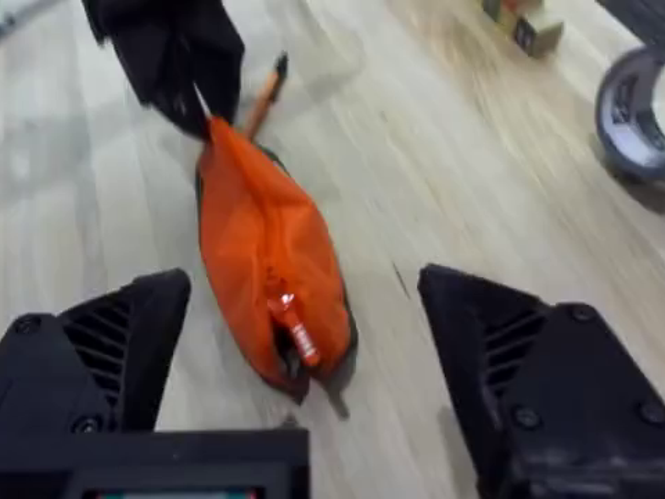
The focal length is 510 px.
If I'm looking through this camera, how far away is pixel (362, 175) (cm)? Tell me briefly. -> Roughly 45.3cm from the viewpoint.
Do you think pixel (330, 223) or pixel (42, 93) is closer to the camera? Tell me briefly. -> Going with pixel (330, 223).
which is deeper pixel (268, 419) or pixel (121, 114)
Tell me briefly. -> I think pixel (121, 114).
